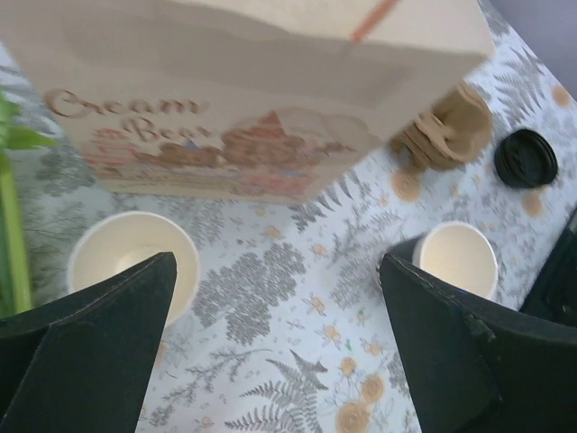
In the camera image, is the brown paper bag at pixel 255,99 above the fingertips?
Yes.
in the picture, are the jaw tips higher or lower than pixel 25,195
In the picture, the jaw tips appear lower than pixel 25,195.
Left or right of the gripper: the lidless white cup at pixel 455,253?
Hmm, right.
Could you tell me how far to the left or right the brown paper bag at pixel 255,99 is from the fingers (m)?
From here, 0.013 m left.
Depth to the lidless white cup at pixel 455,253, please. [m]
Estimated at 0.350 m.
